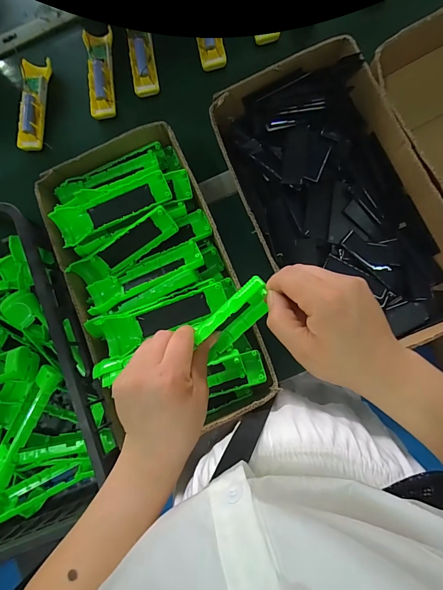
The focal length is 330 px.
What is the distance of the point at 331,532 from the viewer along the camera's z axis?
0.189m

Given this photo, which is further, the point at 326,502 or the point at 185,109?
the point at 185,109

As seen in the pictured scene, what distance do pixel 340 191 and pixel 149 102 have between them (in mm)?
383

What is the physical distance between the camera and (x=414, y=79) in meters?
0.526

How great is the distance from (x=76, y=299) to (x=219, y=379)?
226 mm

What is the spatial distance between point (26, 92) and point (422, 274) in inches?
28.84

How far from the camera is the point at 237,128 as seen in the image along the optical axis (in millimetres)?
516

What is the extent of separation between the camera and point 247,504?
207 millimetres

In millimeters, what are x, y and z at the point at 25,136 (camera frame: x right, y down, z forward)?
(-354, -287, 599)

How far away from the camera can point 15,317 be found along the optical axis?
491 mm

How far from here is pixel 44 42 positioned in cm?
65.0

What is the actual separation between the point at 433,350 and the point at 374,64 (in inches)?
33.32

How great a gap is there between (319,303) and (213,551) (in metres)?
0.164

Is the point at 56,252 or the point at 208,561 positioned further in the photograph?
the point at 56,252

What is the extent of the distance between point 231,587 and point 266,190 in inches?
17.25

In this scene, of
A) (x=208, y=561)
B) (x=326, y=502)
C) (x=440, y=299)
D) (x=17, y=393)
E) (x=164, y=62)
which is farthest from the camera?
(x=164, y=62)

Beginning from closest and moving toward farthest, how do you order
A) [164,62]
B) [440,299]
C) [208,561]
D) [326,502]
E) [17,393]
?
[208,561]
[326,502]
[440,299]
[17,393]
[164,62]

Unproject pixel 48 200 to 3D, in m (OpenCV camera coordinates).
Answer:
(-0.268, -0.146, 0.514)

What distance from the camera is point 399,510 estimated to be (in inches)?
8.54

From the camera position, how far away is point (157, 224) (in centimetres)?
46.4

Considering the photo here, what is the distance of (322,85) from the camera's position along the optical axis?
1.606ft

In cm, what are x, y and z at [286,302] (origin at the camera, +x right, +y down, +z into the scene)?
(4.9, 0.5, 25.2)

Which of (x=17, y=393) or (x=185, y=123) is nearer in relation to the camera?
(x=17, y=393)
